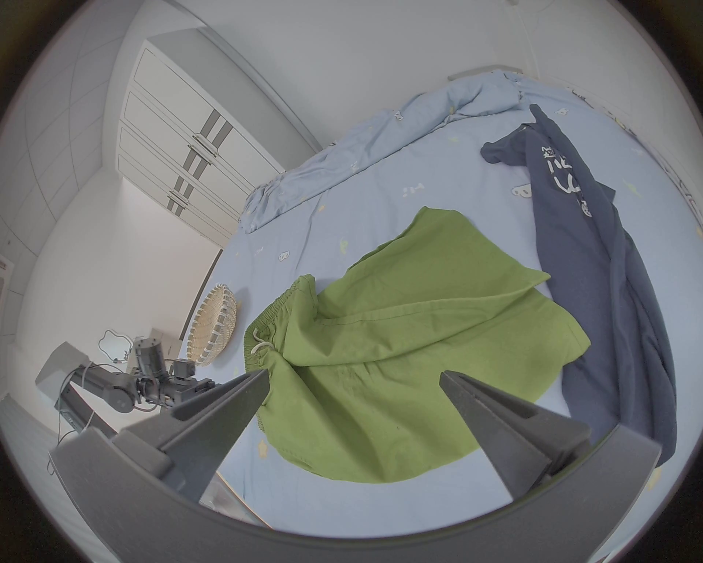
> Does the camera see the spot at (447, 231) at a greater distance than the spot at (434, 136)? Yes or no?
No.
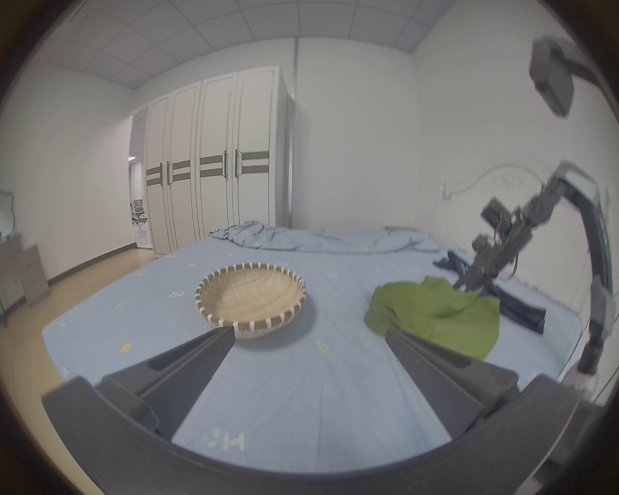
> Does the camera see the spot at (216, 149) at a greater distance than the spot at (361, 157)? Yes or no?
No.
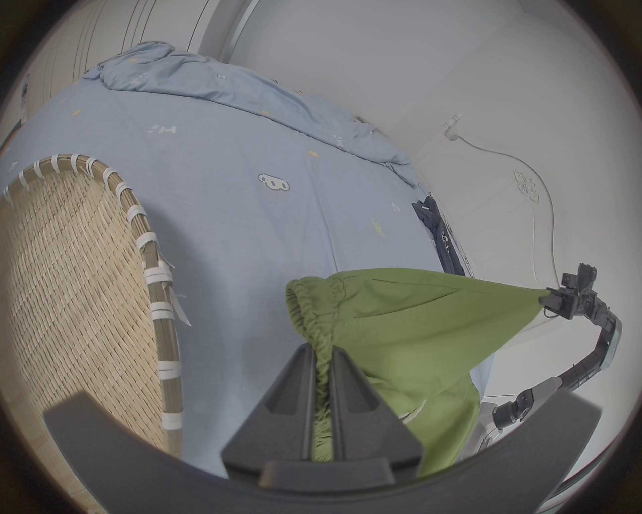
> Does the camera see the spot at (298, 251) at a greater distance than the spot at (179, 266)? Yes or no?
Yes.
